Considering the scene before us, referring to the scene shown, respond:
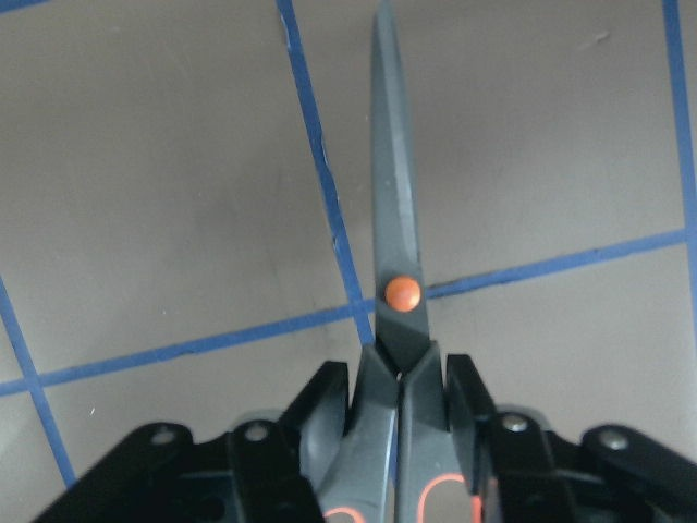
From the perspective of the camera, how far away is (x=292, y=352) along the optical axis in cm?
34.6

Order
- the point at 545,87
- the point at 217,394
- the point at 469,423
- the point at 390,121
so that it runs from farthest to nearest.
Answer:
the point at 217,394 > the point at 545,87 > the point at 390,121 > the point at 469,423

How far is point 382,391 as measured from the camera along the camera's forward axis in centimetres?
14.9

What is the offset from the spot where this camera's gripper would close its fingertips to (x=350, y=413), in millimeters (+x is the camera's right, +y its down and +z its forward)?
(-14, 7, -8)

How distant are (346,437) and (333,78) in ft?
0.771

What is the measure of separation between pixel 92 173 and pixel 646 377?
0.395m

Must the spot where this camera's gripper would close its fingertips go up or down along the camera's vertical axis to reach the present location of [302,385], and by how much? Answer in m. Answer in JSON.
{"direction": "down", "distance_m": 0.048}

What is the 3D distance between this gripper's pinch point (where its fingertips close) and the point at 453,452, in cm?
2.6

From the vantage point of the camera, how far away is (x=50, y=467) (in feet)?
1.180

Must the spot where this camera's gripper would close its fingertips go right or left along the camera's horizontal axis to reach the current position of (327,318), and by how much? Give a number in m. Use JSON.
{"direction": "left", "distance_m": 0.032}

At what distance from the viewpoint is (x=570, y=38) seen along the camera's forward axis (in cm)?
31.4

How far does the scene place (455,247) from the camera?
335 millimetres

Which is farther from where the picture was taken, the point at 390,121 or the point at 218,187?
the point at 218,187

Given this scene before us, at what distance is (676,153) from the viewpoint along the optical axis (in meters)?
0.327

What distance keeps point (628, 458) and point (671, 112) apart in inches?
11.75

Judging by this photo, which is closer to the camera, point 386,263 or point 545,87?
point 386,263

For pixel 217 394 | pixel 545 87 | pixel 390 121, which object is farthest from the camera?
pixel 217 394

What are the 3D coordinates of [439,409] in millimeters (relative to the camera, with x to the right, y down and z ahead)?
(24, 43, 148)

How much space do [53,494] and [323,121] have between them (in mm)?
325

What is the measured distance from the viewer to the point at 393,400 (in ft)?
0.490

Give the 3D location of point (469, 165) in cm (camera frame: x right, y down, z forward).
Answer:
(7.2, -6.1, 32.7)

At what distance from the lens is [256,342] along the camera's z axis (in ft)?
1.131

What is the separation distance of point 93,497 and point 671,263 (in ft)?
1.179

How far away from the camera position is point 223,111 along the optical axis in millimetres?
319

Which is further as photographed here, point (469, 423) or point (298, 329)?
point (298, 329)

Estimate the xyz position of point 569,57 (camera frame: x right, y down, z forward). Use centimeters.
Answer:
(13.1, -12.6, 31.6)

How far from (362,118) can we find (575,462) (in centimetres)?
25.6
